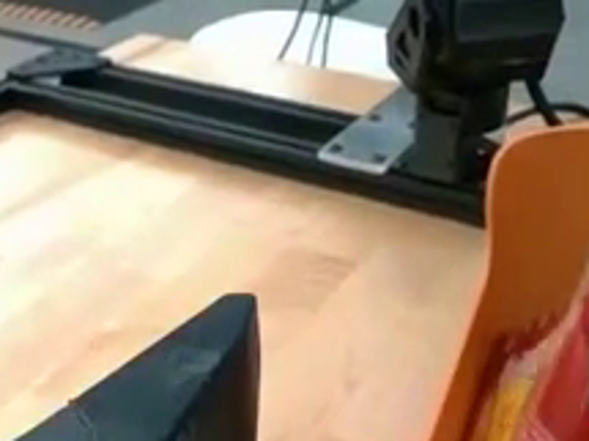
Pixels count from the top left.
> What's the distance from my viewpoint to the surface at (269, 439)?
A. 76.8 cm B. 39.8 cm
B. 39.8 cm
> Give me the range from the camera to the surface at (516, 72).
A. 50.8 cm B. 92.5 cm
A. 50.8 cm
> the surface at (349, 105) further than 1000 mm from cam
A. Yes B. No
B. No
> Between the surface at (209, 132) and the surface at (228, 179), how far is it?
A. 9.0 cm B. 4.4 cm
B. 4.4 cm
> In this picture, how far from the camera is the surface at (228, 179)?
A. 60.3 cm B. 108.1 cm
A. 60.3 cm
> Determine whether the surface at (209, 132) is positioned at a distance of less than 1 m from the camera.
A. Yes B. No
A. Yes
